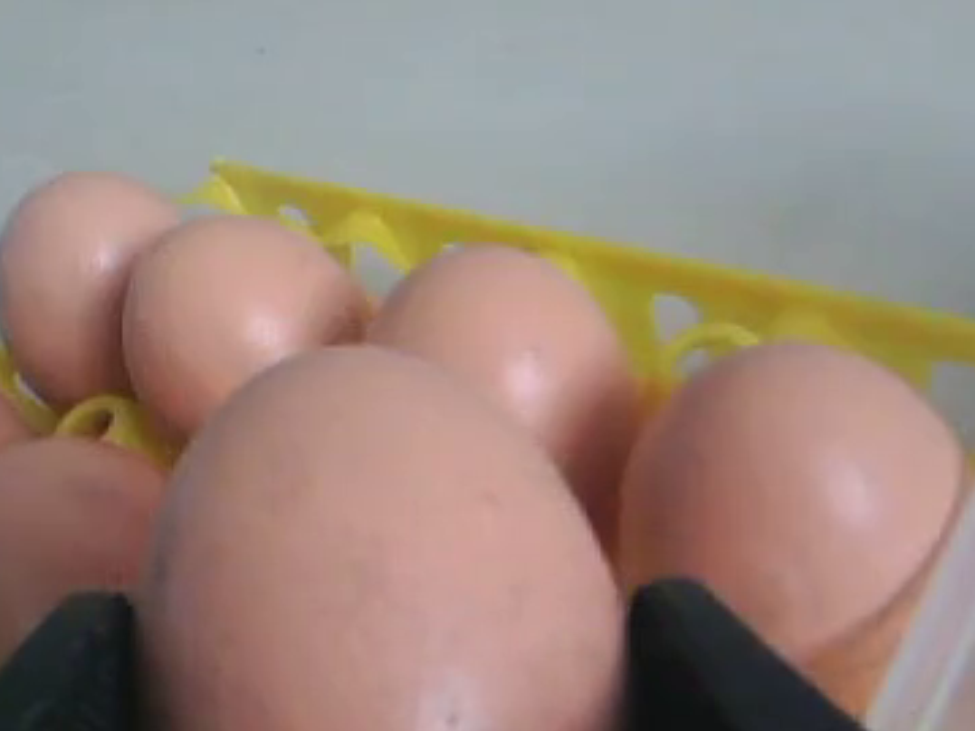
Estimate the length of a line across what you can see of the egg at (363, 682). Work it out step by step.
Actual size ~ 3.8 cm
Edge pixels: (142, 682), (623, 682)
Apparent size = 623 - 142 = 481 px
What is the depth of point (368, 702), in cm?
9.5
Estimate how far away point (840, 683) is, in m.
0.15
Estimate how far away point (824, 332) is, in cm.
20.9
